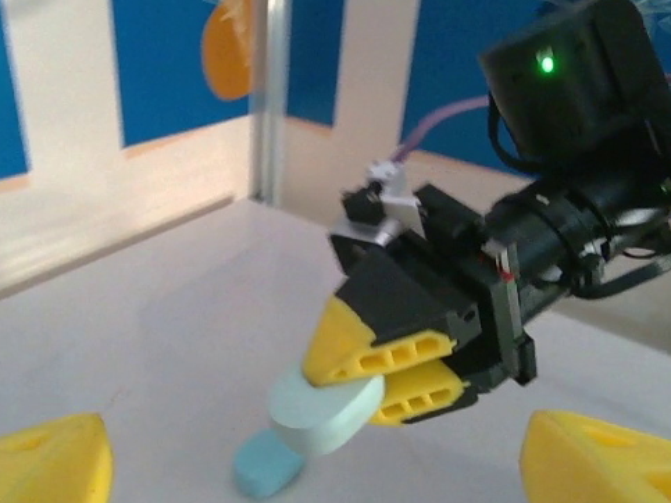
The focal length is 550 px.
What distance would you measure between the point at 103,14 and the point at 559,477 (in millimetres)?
679

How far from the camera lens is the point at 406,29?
73.2 cm

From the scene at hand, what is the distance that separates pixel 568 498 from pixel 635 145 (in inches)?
9.75

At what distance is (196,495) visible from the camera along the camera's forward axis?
403 millimetres

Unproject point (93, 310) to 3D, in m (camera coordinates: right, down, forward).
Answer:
(-0.267, 0.065, 0.590)

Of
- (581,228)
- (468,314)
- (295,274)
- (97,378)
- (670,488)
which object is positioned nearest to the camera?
(670,488)

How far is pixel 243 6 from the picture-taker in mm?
791

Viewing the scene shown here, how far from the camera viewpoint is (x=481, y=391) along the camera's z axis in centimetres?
26.7

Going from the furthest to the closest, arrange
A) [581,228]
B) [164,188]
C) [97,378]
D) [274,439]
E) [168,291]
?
[164,188] → [168,291] → [97,378] → [274,439] → [581,228]

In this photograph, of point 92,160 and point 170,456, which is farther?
point 92,160

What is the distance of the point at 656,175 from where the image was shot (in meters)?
0.273

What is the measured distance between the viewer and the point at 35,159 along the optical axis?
596 mm

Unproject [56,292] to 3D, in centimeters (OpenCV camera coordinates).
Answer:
(-32.3, 4.7, 61.4)

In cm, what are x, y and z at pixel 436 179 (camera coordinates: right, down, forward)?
(14.4, -10.2, 78.4)

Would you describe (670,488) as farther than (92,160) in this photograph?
No

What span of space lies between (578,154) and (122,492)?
0.378 meters

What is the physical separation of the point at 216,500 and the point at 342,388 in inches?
8.71

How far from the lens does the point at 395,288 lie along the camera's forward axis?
0.248 m

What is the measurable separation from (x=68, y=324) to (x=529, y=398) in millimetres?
474

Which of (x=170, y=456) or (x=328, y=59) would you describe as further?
(x=328, y=59)

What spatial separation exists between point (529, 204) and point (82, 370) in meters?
0.431

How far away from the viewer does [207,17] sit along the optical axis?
0.740m

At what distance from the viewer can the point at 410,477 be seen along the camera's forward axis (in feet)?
1.438
